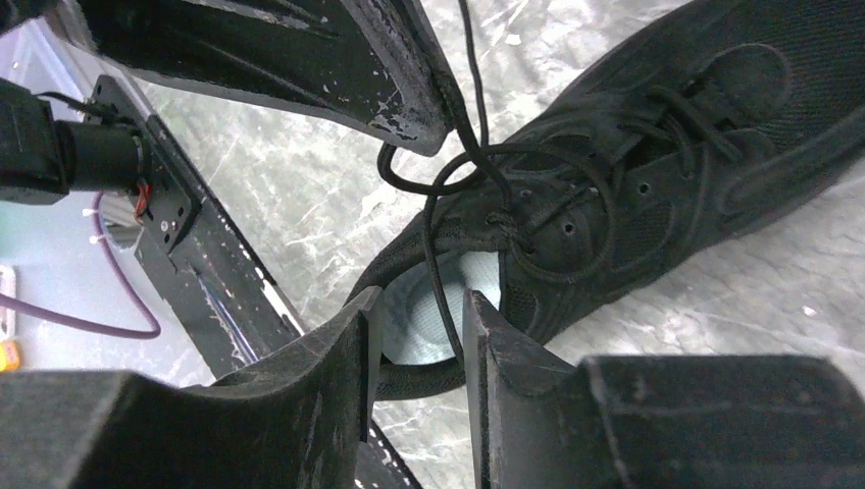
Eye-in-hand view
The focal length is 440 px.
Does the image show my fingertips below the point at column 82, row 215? Yes.
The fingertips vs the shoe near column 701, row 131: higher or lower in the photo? In the photo, the fingertips appear lower than the shoe near column 701, row 131.
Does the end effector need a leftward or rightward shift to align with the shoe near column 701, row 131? Right!
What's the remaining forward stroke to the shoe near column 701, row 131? Around 4.3 centimeters to go.
